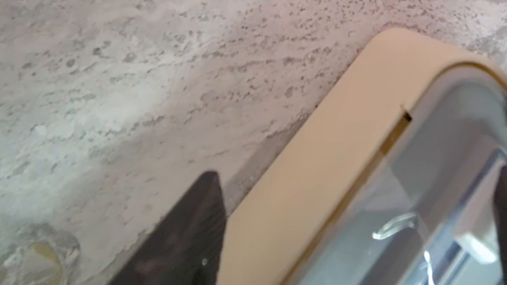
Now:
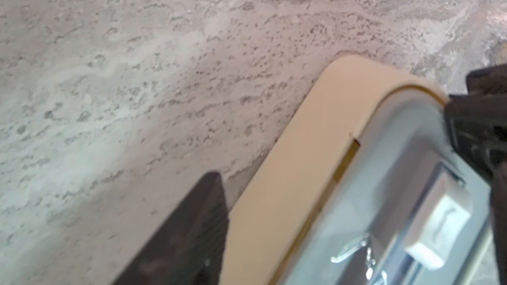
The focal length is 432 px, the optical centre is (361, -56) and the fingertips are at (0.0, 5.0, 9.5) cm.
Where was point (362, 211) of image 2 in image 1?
[410, 189]
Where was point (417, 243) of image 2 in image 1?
[467, 231]
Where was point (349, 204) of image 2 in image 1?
[395, 180]
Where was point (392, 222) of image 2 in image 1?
[441, 205]
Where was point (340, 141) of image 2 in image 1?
[390, 112]
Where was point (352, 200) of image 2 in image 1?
[400, 175]
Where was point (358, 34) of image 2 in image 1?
[409, 7]
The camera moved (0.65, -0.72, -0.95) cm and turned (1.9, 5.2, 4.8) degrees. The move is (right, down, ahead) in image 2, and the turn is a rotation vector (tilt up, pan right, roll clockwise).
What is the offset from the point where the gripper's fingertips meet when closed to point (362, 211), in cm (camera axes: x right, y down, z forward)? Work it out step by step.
Same point in image 1: (410, 189)
Lens distortion: small
With the camera's turn undone = (410, 189) rotated by (-1.9, -5.2, -4.8) degrees = (392, 203)
Parallax in x = 392 - 362 = 30 px
Pixels from centre = 392 - 361 = 31 px
Depth = (focal length · move right - pixels from centre · move ahead) / parallax = (432 · 0.65 - 31 · (-0.95)) / 30 = (280.8 - (-29.45)) / 30 = 310.25 / 30 = 10.3 cm
Right of the camera ≈ 0.0 cm
Down from the camera ≈ 6.0 cm
From the fingertips = (right, down, depth) - fingertips = (0.0, 6.0, 10.3) - (0.0, 5.0, 9.5) = (0.0, 1.0, 0.8) cm
Between the fingers? maybe
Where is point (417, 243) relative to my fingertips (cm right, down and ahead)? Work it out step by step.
Same point in image 1: (467, 231)
Lens distortion: small
With the camera's turn undone = (467, 231) rotated by (-1.9, -5.2, -4.8) degrees = (452, 238)
Parallax in x = 452 - 417 = 35 px
Pixels from centre = 452 - 361 = 91 px
Depth = (focal length · move right - pixels from centre · move ahead) / parallax = (432 · 0.65 - 91 · (-0.95)) / 35 = (280.8 - (-86.45)) / 35 = 367.25 / 35 = 10.5 cm
Right of the camera ≈ 1.4 cm
Down from the camera ≈ 6.8 cm
From the fingertips = (right, down, depth) - fingertips = (1.4, 6.8, 10.5) - (0.0, 5.0, 9.5) = (1.4, 1.8, 1.0) cm
Between the fingers? no
